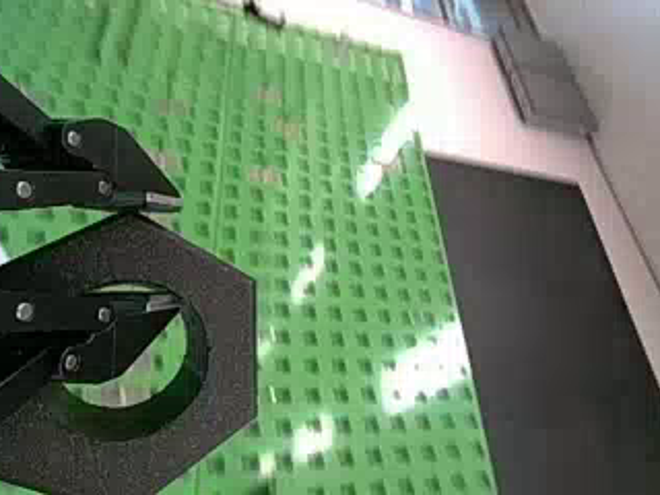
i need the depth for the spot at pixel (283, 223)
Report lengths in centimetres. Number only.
89.2
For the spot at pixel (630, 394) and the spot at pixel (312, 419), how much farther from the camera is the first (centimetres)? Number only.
31.8
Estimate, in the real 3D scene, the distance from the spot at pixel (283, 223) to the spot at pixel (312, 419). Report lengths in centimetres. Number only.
37.4
